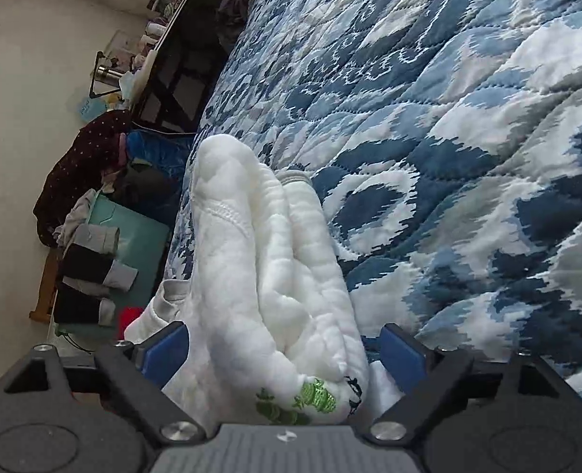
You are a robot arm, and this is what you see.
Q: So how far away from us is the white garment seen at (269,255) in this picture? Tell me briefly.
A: About 13.9 cm.
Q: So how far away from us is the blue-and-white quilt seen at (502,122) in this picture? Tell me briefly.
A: About 12.5 cm.
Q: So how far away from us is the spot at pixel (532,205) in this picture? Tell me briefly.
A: About 10.7 cm.
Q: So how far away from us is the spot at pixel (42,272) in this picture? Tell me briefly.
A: About 127.3 cm.
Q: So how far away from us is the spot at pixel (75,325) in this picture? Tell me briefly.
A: About 93.2 cm.
